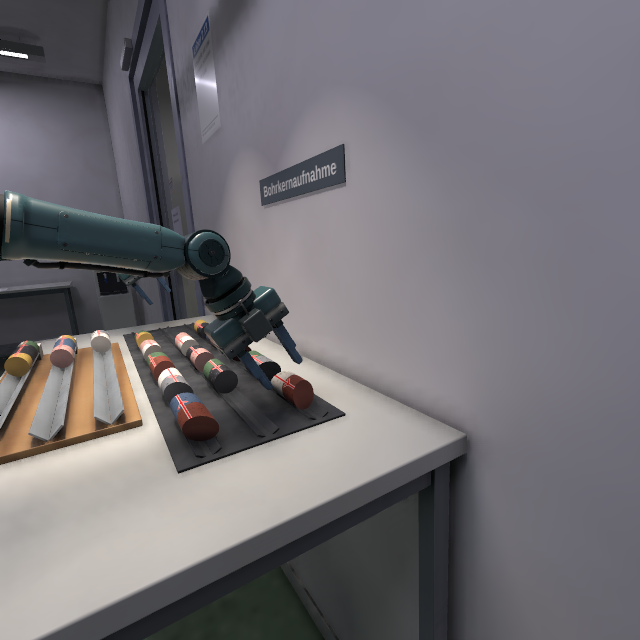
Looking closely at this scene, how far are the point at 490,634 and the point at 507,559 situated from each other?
5.41 inches

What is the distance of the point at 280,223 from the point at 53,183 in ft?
13.64

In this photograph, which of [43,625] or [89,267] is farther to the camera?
[89,267]

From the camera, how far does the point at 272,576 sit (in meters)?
1.21

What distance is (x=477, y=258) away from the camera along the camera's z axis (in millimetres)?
433

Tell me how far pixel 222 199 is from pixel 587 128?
1036mm

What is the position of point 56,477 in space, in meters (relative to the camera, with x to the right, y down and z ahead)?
(-0.314, 0.187, 0.442)

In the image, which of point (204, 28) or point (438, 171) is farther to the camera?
point (204, 28)

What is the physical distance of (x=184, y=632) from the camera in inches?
41.26

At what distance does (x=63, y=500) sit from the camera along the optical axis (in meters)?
0.40

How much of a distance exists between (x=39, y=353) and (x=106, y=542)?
0.75 meters

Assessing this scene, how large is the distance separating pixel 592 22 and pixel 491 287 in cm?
24.1

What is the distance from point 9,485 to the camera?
0.43 meters

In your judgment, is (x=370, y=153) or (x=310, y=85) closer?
(x=370, y=153)

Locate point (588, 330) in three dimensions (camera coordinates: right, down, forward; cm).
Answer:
(25.0, 1.0, 34.5)

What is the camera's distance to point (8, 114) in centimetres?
357.2

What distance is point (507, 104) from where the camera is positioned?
0.38m

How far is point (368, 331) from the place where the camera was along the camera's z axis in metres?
0.63

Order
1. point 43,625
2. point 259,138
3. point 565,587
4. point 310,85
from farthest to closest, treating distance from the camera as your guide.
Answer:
point 259,138 > point 310,85 > point 565,587 > point 43,625

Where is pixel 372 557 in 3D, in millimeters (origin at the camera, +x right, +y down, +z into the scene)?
(105, 473, 740)

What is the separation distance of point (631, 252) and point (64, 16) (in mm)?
3943

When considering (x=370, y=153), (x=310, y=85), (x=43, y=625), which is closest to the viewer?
(x=43, y=625)

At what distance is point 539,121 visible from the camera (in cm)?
35.3
